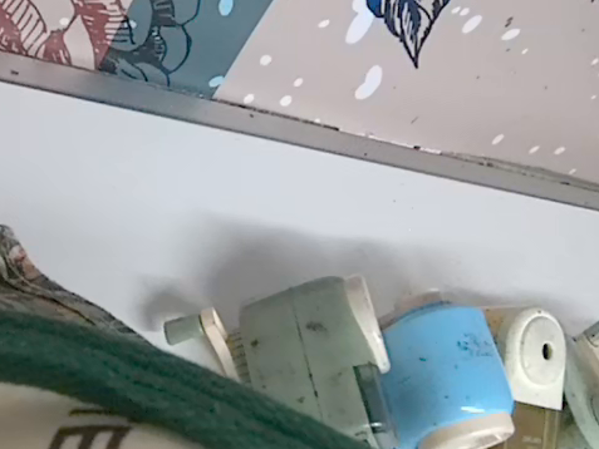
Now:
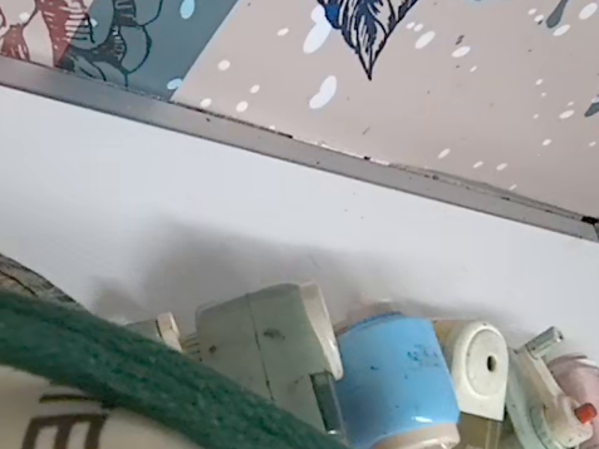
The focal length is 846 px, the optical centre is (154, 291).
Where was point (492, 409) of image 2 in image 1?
[550, 398]
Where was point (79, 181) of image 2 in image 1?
[122, 181]
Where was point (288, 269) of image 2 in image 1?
[334, 261]
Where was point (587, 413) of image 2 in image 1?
out of view
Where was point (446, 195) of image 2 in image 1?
[501, 181]
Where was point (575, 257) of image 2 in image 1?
out of view
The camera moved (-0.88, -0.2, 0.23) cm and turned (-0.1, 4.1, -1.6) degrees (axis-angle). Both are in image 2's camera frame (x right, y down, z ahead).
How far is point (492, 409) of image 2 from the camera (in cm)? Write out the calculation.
Match in image 1: (550, 398)
Lens distortion: small, but non-square pixels can throw off triangulation
Estimated depth ≈ 48.1 cm
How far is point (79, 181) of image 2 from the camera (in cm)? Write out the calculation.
Match in image 1: (122, 181)
Lens distortion: small, but non-square pixels can throw off triangulation
Estimated depth ≈ 46.9 cm
